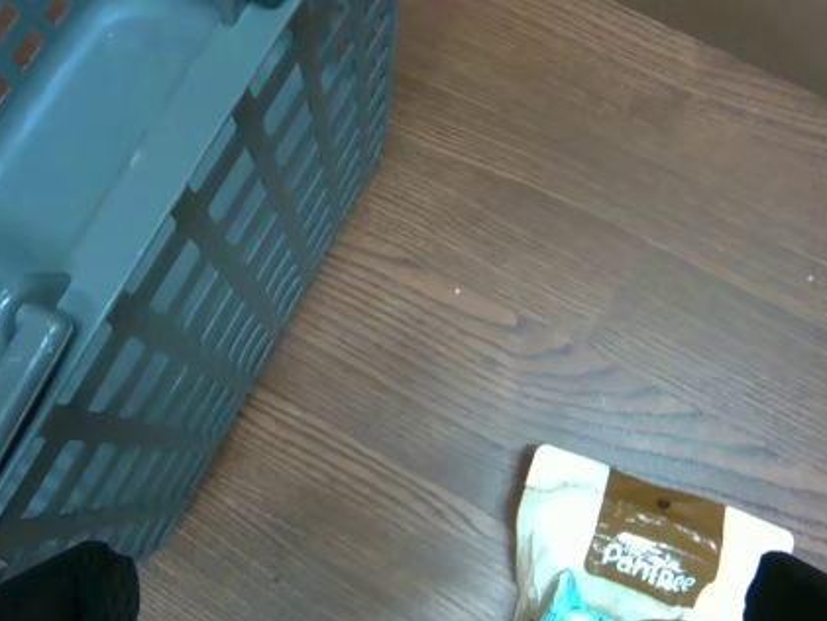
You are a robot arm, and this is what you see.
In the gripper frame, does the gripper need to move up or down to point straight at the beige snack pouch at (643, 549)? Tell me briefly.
You'd move down.
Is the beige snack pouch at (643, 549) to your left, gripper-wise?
no
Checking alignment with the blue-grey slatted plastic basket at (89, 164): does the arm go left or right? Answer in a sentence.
Horizontally, the blue-grey slatted plastic basket at (89, 164) is offset from the gripper to the left.
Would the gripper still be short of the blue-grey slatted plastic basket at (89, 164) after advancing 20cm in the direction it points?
yes
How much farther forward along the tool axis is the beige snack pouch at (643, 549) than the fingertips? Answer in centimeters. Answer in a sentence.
The beige snack pouch at (643, 549) lies ahead of the gripper tips, along the gripper axis, by 20.1cm.
